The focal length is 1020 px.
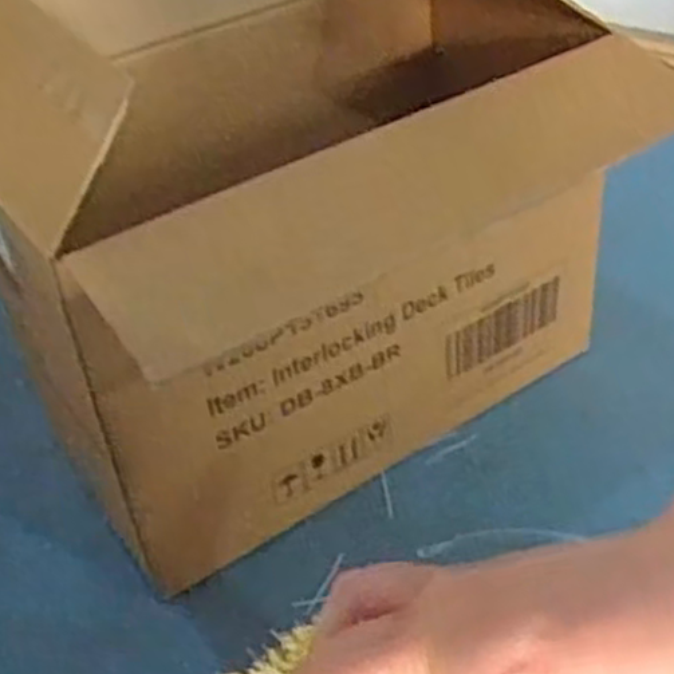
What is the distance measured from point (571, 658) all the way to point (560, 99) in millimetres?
910

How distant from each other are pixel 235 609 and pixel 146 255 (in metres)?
0.477

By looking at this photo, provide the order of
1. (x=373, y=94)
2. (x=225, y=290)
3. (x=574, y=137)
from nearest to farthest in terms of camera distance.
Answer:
(x=225, y=290), (x=574, y=137), (x=373, y=94)

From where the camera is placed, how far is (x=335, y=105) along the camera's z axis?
1366 millimetres

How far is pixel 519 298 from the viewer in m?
1.225

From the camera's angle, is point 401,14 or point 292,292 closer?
point 292,292

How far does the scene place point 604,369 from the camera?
1358mm

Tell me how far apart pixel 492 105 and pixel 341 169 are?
0.179 meters

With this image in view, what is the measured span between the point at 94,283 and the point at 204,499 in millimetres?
348

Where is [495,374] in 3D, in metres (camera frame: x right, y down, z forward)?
(0.199, 0.047, 1.277)

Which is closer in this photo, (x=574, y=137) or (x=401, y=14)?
(x=574, y=137)

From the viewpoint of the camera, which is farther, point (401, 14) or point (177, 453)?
point (401, 14)

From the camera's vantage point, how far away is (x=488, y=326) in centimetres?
121.8

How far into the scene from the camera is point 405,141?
3.222 ft

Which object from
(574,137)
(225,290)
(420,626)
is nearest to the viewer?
(420,626)

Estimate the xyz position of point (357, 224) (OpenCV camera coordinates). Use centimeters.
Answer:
(2.0, -11.0, 99.0)

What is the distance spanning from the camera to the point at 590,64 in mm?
1054

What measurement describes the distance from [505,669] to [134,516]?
856 mm

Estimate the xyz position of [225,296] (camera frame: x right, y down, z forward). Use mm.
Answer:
(-96, -35, 892)

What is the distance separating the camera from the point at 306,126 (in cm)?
138.3

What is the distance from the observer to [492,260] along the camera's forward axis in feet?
3.775

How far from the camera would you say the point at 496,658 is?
0.737 ft

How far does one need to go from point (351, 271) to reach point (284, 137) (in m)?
0.433
